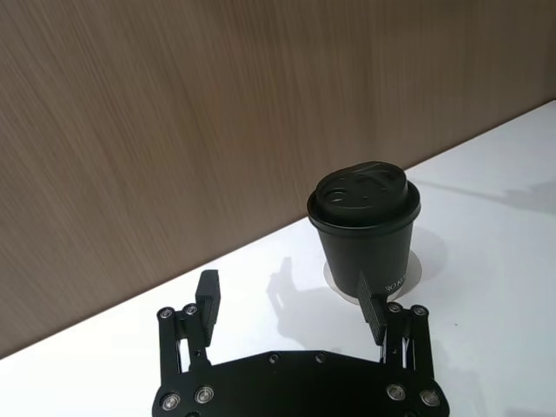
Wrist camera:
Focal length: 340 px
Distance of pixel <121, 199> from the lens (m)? approximately 0.342 meters
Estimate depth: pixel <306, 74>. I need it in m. approximately 0.379 meters
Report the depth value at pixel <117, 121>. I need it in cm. approximately 31.4 centimeters
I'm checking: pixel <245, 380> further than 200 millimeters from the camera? no
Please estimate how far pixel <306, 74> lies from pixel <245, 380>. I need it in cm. approximately 33.9 centimeters
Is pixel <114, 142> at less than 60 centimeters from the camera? yes
